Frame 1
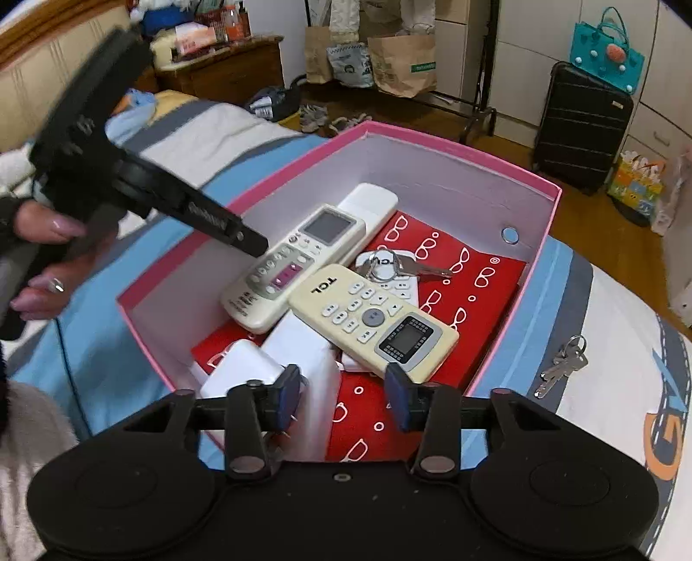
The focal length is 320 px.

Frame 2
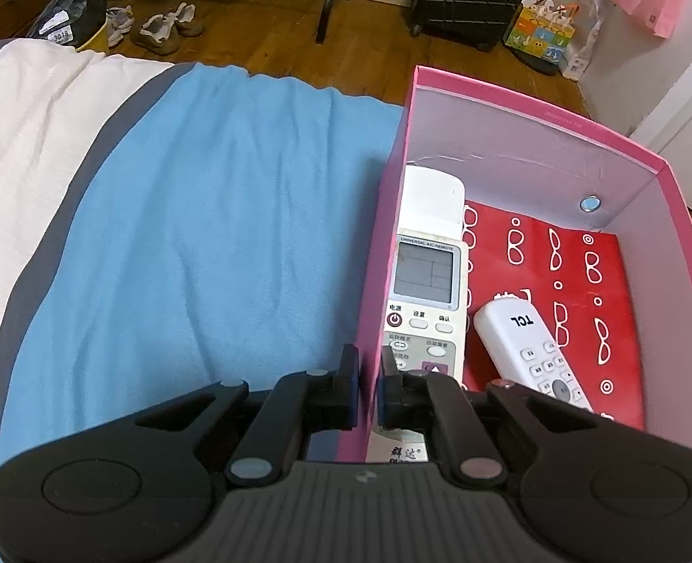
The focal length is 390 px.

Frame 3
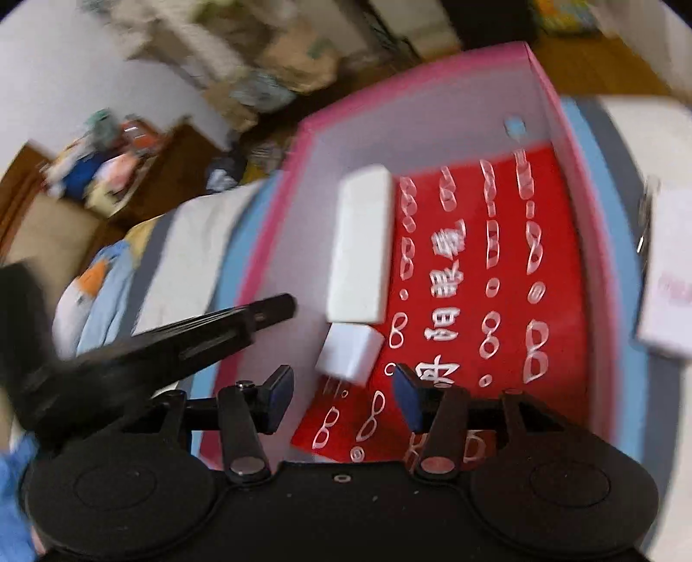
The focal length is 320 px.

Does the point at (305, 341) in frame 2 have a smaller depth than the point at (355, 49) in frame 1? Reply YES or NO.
YES

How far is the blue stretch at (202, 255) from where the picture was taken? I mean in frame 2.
Roughly 24.5 centimetres

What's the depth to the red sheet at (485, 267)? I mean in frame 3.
Roughly 20.6 centimetres

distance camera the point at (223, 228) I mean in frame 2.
Roughly 25.7 centimetres

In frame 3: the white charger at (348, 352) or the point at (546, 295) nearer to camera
The point at (546, 295)

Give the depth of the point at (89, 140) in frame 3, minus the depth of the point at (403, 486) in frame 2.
73.2 centimetres

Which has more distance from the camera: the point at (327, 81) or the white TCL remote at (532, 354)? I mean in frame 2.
The point at (327, 81)

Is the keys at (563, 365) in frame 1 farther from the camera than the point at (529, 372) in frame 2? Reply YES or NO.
YES

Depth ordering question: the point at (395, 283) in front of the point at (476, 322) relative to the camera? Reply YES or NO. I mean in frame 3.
NO

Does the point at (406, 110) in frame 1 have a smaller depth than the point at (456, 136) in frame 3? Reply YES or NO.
NO

